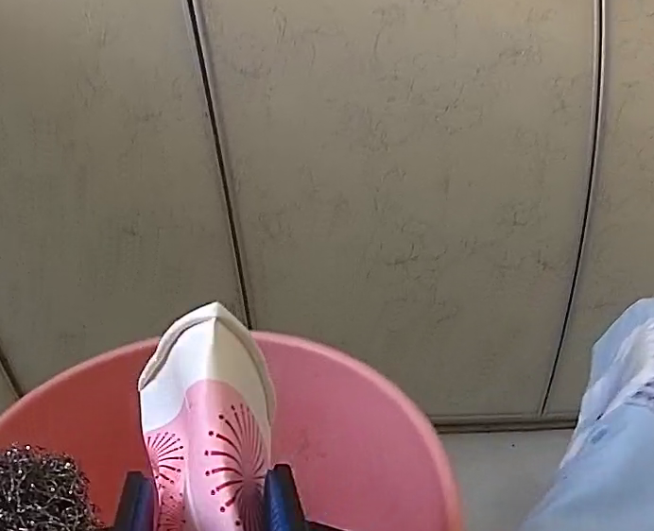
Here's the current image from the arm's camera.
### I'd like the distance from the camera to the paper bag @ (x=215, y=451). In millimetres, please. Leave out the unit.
110

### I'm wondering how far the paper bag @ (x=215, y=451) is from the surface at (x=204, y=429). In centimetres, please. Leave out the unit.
0.5

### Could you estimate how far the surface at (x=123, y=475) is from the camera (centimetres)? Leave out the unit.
29.3

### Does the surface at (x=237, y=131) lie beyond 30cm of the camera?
yes

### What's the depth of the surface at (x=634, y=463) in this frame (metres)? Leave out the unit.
0.209

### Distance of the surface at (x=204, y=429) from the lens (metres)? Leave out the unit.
0.113

